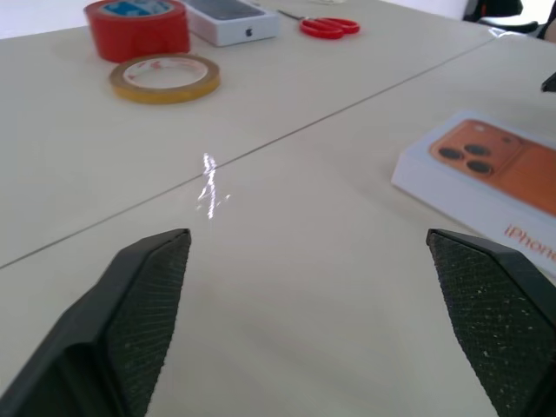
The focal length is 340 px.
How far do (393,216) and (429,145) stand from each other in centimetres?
6.0

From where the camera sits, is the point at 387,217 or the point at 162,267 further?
the point at 387,217

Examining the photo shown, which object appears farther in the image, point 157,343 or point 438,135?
point 438,135

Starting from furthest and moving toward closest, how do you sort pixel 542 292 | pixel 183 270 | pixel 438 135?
pixel 438 135
pixel 183 270
pixel 542 292

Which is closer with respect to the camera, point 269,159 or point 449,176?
point 449,176

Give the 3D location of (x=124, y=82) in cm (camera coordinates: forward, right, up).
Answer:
(33.2, -14.9, 12.6)

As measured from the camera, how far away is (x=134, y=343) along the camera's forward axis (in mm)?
64

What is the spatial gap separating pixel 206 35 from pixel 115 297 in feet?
1.502

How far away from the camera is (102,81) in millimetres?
353

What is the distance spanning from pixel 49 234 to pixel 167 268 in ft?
0.517

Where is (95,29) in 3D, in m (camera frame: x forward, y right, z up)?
(0.371, -0.200, 0.198)

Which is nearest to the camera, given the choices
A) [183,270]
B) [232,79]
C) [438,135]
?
[183,270]

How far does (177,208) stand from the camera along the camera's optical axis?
21.6 cm

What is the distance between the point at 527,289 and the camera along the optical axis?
0.211ft

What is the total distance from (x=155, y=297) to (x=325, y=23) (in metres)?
0.543

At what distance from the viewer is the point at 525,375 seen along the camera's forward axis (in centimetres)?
6.3

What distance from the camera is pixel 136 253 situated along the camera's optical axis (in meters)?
0.075

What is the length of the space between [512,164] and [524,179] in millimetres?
16

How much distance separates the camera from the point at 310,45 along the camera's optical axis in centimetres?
46.2

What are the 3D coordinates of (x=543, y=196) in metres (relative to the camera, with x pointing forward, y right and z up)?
(0.201, 0.157, 0.008)

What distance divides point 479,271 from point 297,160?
0.191 m

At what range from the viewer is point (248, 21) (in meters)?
0.444

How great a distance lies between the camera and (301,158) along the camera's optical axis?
26.0cm
